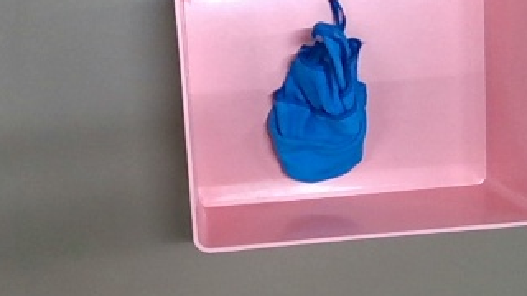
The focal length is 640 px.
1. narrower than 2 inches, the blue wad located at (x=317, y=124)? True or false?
False.
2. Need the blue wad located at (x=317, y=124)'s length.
6.1 inches.
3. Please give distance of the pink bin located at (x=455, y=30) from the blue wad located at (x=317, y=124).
6.7 inches.
